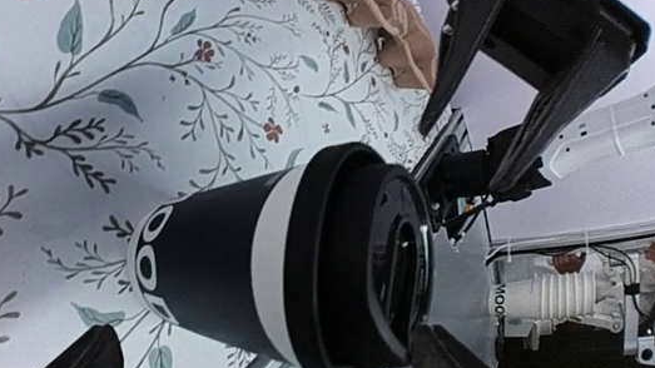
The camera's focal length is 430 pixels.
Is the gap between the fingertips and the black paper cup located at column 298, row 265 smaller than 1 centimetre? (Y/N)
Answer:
N
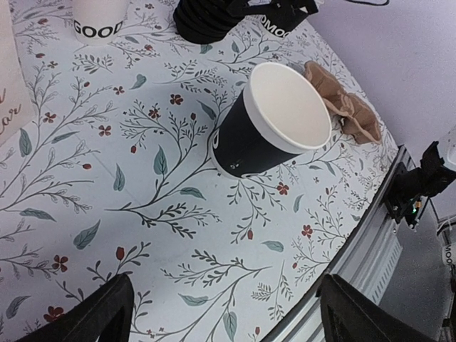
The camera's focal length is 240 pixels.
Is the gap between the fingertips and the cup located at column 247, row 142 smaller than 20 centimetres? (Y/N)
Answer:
Y
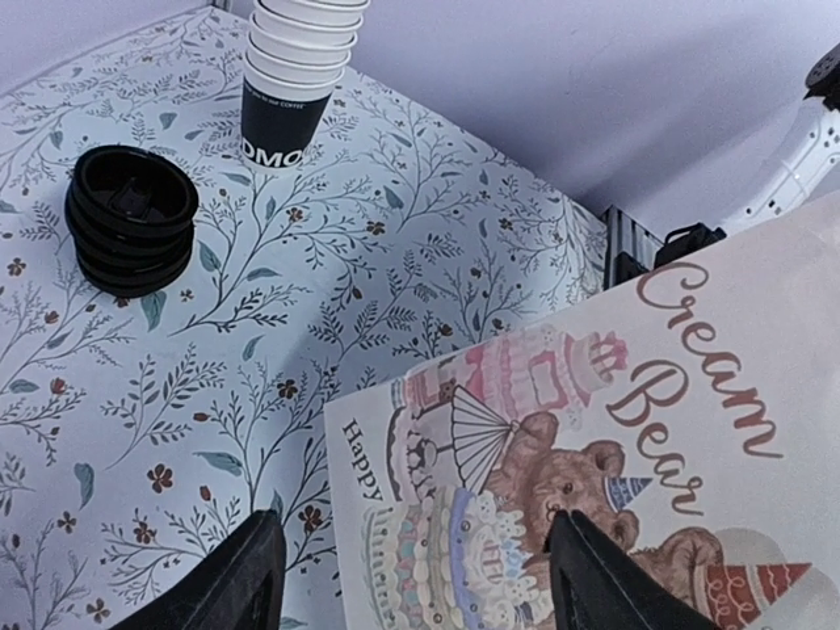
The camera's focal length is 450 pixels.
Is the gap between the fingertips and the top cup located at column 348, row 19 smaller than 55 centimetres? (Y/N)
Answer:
Y
